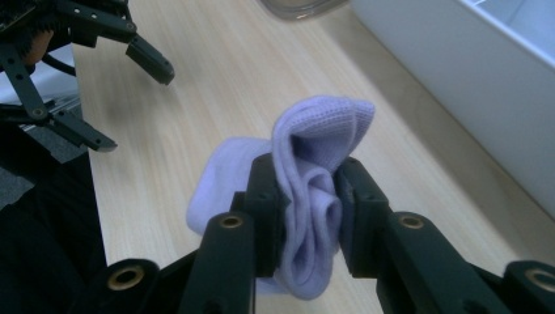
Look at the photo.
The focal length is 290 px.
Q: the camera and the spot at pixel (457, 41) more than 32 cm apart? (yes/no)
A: No.
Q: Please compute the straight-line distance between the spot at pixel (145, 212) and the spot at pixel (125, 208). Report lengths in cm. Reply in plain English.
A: ~1.8 cm
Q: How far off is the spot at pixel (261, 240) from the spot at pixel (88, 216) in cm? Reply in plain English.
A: Around 33.0 cm, point to point.
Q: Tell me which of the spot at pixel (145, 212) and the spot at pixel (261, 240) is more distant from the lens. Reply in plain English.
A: The spot at pixel (145, 212).
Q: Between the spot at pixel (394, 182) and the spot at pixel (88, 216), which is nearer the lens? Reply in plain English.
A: It's the spot at pixel (394, 182).
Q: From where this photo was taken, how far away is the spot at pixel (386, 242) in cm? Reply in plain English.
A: Around 6.8 cm.
